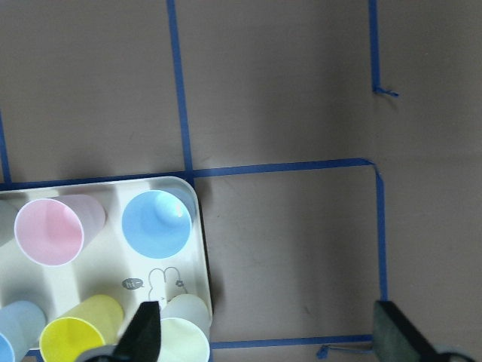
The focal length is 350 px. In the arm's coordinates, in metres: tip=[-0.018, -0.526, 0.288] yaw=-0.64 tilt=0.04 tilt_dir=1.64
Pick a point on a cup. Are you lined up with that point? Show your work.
Cup: at (56, 226)
Where the gripper would land: (260, 208)
Error right in the picture ≈ -0.254 m
Error up in the picture ≈ -0.014 m
Picture right, in the arm's axes = (cos(yaw), sin(yaw)) = (cos(-0.64), sin(-0.64)) = (0.802, -0.597)
Picture up, in the arm's axes = (-sin(yaw), cos(yaw)) = (0.597, 0.802)
Move = error right · picture right + error up · picture up = -0.254 · (0.802, -0.597) + (-0.014) · (0.597, 0.802) = (-0.212, 0.140) m
Target = tip + move = (-0.018, -0.526) + (-0.212, 0.140) = (-0.230, -0.386) m
Distance to move = √((-0.212)² + 0.140²) = 0.254 m
Lined up (within 0.02 m)? 0.254 ≥ 0.02, so no
